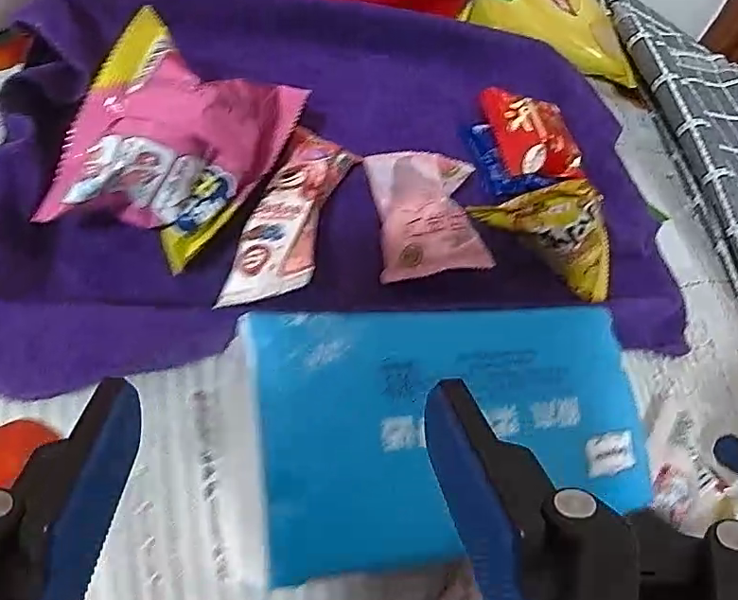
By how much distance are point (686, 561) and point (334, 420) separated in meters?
0.113

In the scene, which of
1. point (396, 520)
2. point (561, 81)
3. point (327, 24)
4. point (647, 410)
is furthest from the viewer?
point (561, 81)

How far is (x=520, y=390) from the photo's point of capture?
0.196 metres

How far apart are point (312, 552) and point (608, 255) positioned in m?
0.239

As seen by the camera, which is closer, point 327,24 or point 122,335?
point 122,335

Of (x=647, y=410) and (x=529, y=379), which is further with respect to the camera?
(x=647, y=410)

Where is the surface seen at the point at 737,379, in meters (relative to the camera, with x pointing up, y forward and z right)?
(-0.057, 0.329, 0.247)

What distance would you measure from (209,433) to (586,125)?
292 millimetres

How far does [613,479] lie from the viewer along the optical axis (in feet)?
0.648

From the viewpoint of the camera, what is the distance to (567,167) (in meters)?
0.304

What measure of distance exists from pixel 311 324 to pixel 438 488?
0.065 m

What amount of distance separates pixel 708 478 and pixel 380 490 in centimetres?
23.5

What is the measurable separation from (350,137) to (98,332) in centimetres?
17.8

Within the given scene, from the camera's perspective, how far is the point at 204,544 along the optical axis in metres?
0.193

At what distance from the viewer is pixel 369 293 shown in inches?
10.34

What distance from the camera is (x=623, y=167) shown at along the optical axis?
0.328m

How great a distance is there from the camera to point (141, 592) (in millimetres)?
177

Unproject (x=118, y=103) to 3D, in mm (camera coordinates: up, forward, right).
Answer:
(75, 199, -95)

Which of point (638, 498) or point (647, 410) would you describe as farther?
point (647, 410)

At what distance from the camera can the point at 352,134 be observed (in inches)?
12.05

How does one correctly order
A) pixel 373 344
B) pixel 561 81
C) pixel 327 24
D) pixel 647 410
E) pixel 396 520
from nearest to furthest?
pixel 396 520, pixel 373 344, pixel 647 410, pixel 327 24, pixel 561 81

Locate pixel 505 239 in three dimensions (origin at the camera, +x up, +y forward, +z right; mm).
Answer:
(31, 306, 74)

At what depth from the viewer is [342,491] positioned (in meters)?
0.162
